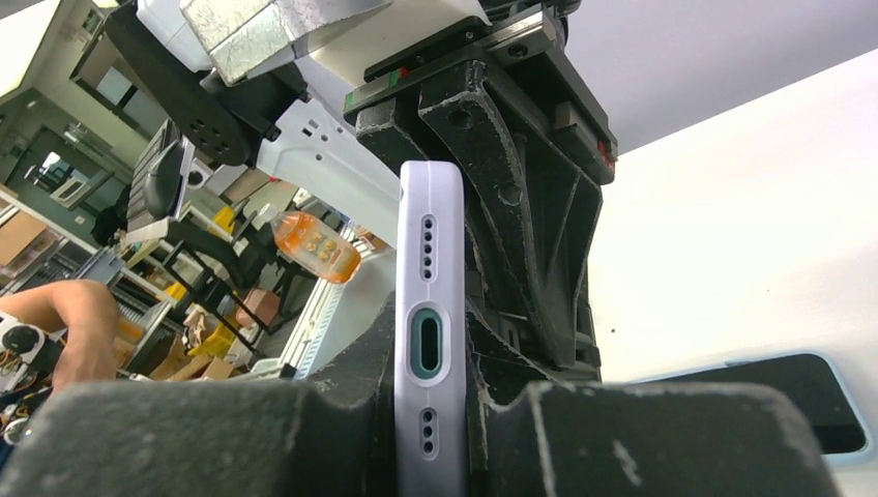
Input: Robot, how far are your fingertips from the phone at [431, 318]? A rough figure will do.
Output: Approximately 7 centimetres.
